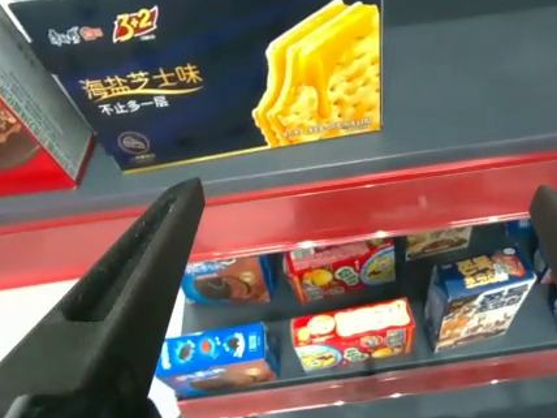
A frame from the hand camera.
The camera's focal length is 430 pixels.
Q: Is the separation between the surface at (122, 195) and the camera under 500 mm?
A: Yes
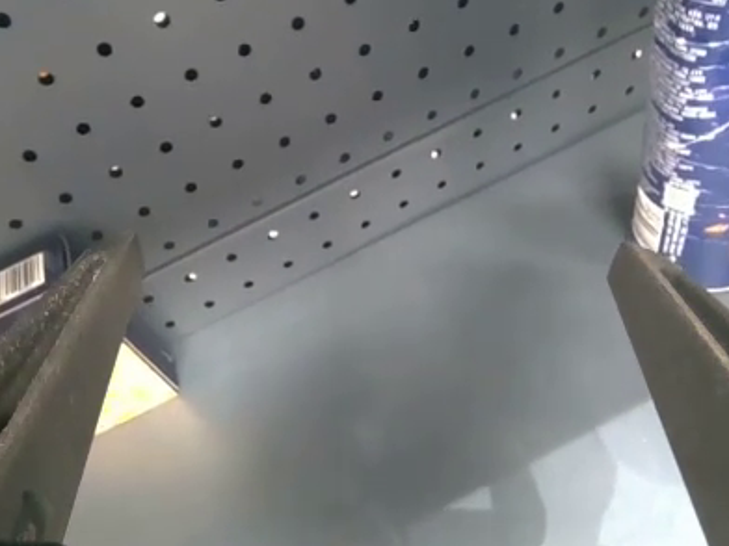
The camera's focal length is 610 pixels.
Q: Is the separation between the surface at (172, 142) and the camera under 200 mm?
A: No
